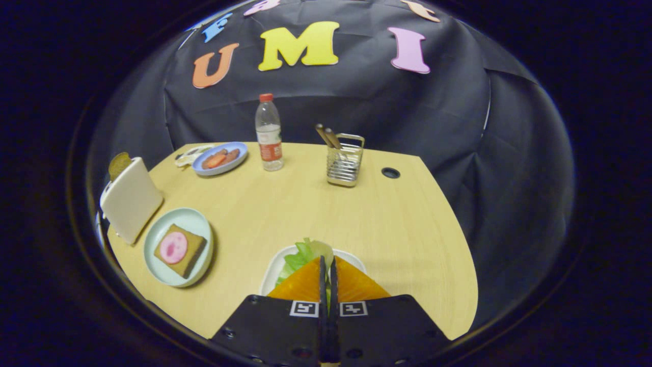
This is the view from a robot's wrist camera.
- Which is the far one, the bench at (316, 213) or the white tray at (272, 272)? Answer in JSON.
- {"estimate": "bench"}
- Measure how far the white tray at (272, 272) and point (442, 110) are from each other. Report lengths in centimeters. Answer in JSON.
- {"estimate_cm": 84}
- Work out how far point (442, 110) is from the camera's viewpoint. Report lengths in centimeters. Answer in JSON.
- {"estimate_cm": 51}
